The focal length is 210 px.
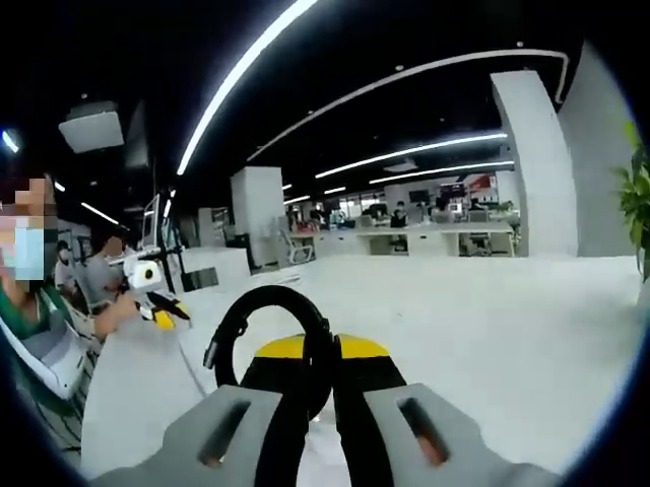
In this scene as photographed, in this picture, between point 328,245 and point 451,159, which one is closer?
point 328,245

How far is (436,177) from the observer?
453.8 cm

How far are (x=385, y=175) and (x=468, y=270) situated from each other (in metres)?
4.901

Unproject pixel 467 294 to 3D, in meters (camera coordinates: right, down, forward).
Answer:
(0.380, 0.139, 0.460)

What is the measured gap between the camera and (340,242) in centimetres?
297.6

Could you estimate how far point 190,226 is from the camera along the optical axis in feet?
15.912

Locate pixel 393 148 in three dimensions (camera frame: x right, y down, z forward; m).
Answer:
(1.568, -2.083, 4.275)

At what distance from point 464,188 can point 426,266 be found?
4.574 metres

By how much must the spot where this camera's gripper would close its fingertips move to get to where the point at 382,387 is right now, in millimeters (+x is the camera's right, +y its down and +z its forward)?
(10, -3, -65)

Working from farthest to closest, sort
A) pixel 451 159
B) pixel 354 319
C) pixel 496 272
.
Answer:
pixel 451 159
pixel 496 272
pixel 354 319

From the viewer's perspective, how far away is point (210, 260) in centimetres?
209.5

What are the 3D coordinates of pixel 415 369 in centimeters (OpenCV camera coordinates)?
(12.8, 17.6, 23.8)

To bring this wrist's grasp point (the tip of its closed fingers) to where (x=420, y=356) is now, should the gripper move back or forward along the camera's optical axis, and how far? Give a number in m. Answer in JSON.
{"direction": "forward", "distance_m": 0.139}

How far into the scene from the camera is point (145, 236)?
0.841 meters

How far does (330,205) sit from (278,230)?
1.910 meters

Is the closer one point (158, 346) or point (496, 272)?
point (158, 346)

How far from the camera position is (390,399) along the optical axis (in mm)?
53

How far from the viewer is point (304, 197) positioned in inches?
225.04

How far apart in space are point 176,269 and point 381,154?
4.482m

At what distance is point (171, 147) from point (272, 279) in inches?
157.13

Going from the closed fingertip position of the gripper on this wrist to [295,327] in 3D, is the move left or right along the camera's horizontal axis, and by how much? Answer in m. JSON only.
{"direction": "left", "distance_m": 0.070}

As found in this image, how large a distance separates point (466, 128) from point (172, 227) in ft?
15.635

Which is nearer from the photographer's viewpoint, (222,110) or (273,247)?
(222,110)

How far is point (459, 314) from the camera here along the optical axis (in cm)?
36.8

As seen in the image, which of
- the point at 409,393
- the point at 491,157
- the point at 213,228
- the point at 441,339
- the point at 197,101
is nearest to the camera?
the point at 409,393

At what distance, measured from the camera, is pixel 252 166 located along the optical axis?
4.841 meters

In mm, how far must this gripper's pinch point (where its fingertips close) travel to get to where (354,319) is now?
339
